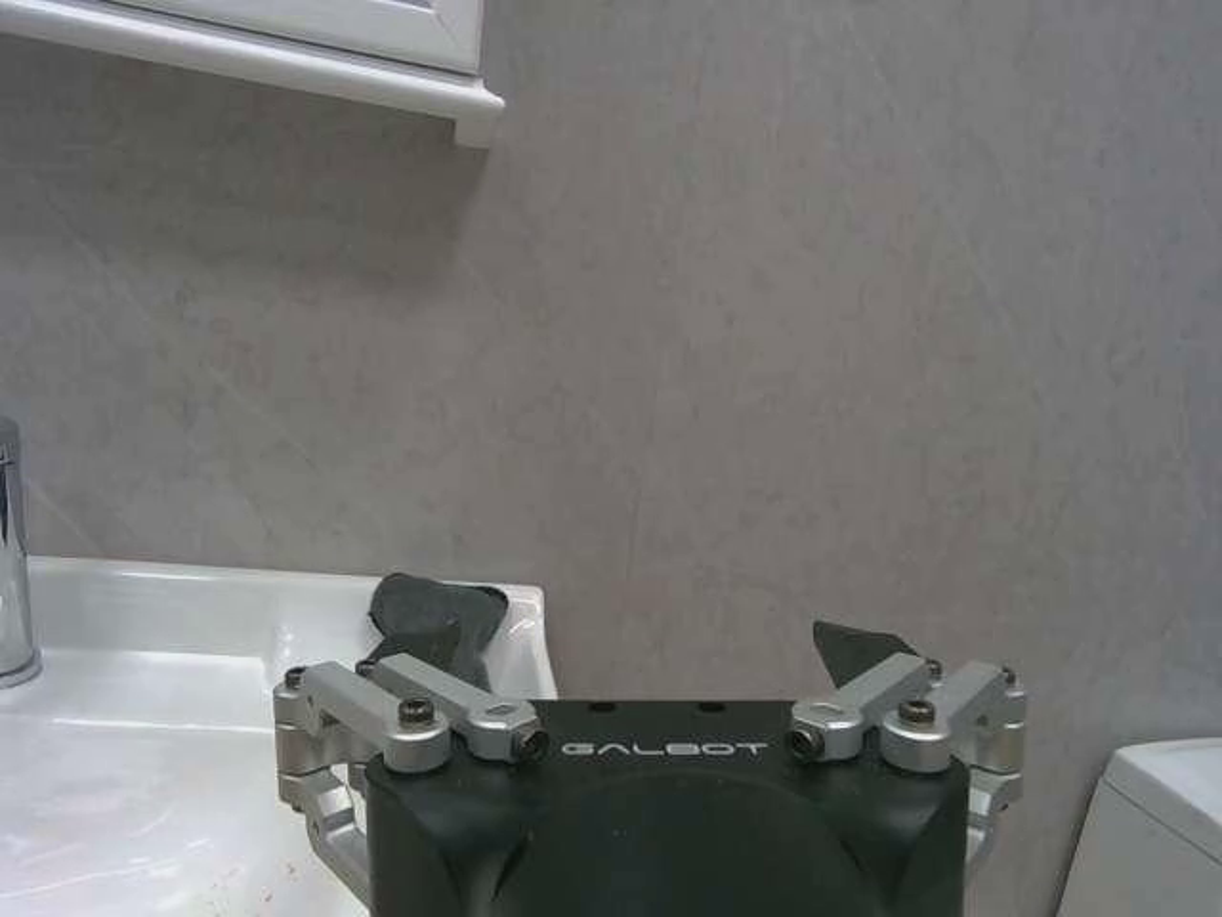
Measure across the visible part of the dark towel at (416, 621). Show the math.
Actual size ≈ 10.0 cm
Opposite edges: (371, 610), (490, 639)
Size in the image = sqrt((490 - 371)^2 + (639 - 610)^2) = 122 px
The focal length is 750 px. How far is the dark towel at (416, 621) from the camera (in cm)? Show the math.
Distance from the camera = focal length * actual size / size in the image = 750 * 10.0 / 122 = 61.5 cm
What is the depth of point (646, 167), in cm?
62.0
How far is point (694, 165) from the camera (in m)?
0.627
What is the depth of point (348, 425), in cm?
62.2
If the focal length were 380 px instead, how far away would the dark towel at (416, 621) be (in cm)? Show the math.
Distance from the camera = focal length * actual size / size in the image = 380 * 10.0 / 122 = 31.1 cm
